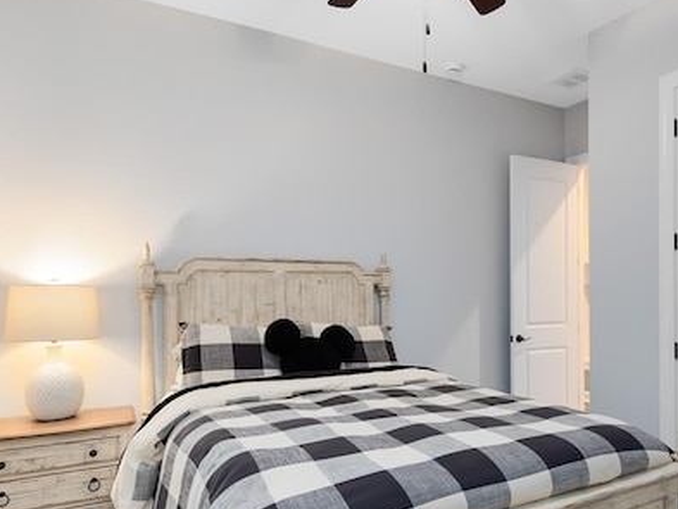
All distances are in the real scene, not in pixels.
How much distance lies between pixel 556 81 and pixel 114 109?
3085mm

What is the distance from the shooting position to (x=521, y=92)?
426 centimetres

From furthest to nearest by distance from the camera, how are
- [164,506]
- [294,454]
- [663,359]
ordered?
[663,359] > [164,506] > [294,454]

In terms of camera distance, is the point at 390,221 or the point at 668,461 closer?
the point at 668,461

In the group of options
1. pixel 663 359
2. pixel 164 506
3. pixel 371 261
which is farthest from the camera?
pixel 371 261

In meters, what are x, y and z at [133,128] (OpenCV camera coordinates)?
(-1.14, -0.70, 3.13)

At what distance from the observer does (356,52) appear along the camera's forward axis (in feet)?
12.2

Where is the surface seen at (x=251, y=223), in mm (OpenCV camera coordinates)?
(-534, -185, 3374)

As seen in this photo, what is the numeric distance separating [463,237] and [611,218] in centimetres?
116

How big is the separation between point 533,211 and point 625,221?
106 centimetres

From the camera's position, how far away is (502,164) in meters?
4.28

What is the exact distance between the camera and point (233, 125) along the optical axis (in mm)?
3382

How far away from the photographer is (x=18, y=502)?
91.3 inches

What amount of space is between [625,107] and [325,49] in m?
1.95

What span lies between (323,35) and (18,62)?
169cm

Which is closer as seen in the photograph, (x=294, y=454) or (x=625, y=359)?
(x=294, y=454)

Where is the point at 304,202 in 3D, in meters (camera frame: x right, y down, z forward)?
(-0.21, -0.33, 3.54)

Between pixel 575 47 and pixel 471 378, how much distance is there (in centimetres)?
244

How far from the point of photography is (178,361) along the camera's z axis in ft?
9.45

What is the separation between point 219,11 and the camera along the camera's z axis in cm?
326

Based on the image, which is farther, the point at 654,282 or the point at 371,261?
the point at 371,261

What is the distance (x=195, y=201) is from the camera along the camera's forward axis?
128 inches

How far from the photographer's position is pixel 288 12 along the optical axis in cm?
324
